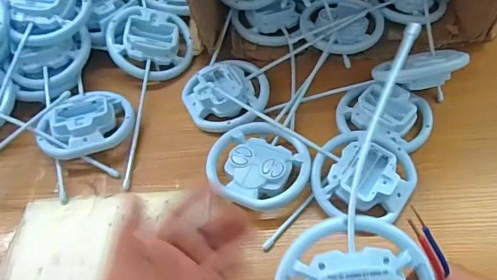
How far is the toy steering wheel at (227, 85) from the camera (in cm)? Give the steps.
Edge pixels: (181, 96), (269, 96)
Physical size ≈ 10.4 cm
Size in pixels = 269 - 181 = 88 px
Focal length ≈ 420 px
Depth = focal length · physical size / size in pixels = 420 · 10.4 / 88 = 49.6 cm
